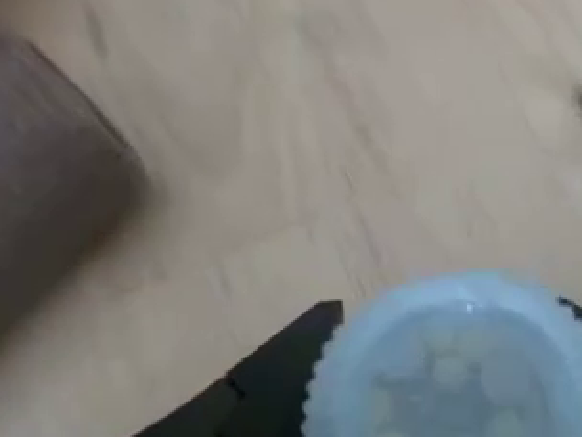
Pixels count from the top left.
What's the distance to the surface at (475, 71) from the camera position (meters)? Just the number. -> 0.128
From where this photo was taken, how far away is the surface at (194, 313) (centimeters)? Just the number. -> 13.2
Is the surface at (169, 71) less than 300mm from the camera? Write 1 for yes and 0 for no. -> 1
